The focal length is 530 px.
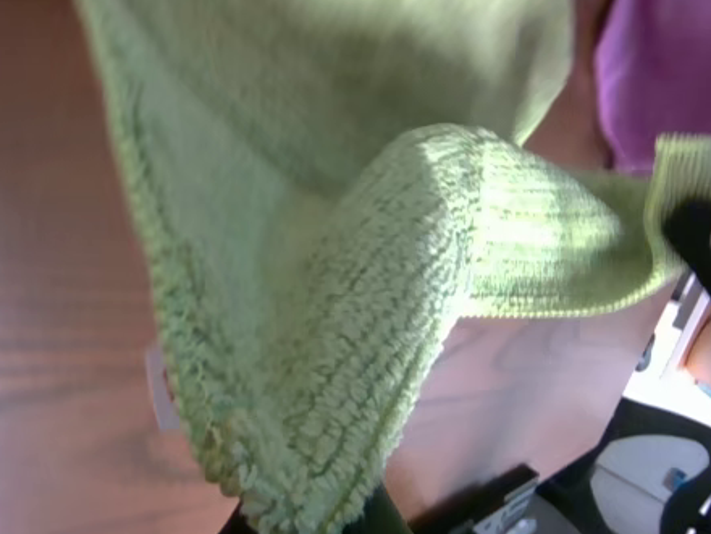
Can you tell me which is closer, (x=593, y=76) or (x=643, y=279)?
(x=643, y=279)

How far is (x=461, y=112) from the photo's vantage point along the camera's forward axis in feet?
0.917

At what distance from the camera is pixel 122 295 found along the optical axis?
186 mm

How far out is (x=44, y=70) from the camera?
5.60 inches

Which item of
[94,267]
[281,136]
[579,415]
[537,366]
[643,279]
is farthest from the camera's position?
[579,415]

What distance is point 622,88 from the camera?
1.318ft

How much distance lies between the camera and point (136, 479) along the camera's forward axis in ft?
0.740

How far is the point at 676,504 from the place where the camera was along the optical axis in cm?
168.2

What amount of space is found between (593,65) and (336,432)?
378mm

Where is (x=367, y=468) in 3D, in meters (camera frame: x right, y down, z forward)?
(0.002, 0.030, 0.078)

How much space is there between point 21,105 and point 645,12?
1.293ft

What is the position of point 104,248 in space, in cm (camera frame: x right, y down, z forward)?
(-8.7, -0.6, 17.5)

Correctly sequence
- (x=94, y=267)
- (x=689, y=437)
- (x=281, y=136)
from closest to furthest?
(x=94, y=267)
(x=281, y=136)
(x=689, y=437)

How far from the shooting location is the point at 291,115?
0.205 metres

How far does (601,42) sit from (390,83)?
21.0cm

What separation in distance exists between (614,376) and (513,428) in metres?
0.335

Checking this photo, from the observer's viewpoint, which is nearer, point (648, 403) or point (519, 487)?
point (519, 487)

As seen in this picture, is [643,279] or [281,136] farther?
[643,279]

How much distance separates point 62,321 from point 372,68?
0.159 m

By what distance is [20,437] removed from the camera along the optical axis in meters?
0.178

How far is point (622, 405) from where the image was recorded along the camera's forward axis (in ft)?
5.874

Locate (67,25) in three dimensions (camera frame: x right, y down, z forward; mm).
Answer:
(-82, -69, 142)

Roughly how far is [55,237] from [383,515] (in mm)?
146
